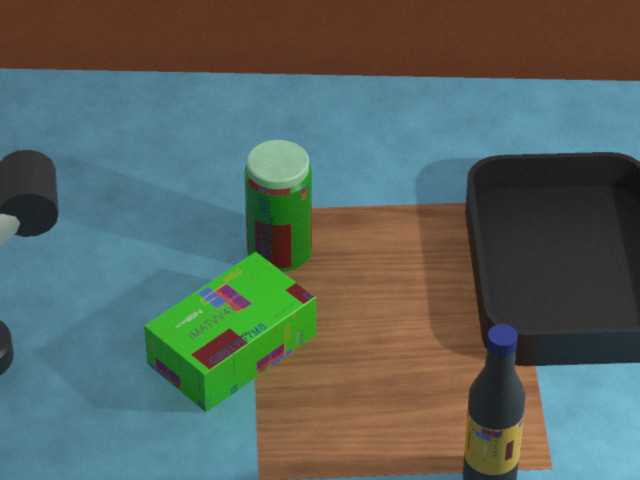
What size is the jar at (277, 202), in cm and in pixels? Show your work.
Actual size ≈ 15.8 cm
Opposite edges: (277, 140), (277, 267)
Apparent size = 267 - 140 = 127 px
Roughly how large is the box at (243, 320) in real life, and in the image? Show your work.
Actual size ≈ 18.9 cm
Opposite edges: (164, 377), (297, 283)
Apparent size = sqrt((297 - 164)^2 + (377 - 283)^2) = 163 px
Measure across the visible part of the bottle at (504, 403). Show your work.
Actual size ≈ 5.9 cm
Opposite edges: (468, 400), (524, 405)
Apparent size = sqrt((524 - 468)^2 + (405 - 400)^2) = 56 px
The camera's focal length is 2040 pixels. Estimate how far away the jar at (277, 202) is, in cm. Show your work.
Depth = focal length * actual size / apparent size = 2040 * 15.8 / 127 = 253.8 cm
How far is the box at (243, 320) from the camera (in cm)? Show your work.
Depth = focal length * actual size / apparent size = 2040 * 18.9 / 163 = 236.5 cm
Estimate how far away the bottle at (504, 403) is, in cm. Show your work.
Depth = focal length * actual size / apparent size = 2040 * 5.9 / 56 = 214.9 cm
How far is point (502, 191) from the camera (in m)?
2.574
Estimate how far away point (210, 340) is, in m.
2.308
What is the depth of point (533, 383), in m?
2.350
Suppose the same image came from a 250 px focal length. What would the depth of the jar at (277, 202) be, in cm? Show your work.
Depth = focal length * actual size / apparent size = 250 * 15.8 / 127 = 31.1 cm
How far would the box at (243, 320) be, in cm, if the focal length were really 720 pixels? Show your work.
Depth = focal length * actual size / apparent size = 720 * 18.9 / 163 = 83.5 cm
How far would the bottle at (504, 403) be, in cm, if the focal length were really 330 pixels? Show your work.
Depth = focal length * actual size / apparent size = 330 * 5.9 / 56 = 34.8 cm
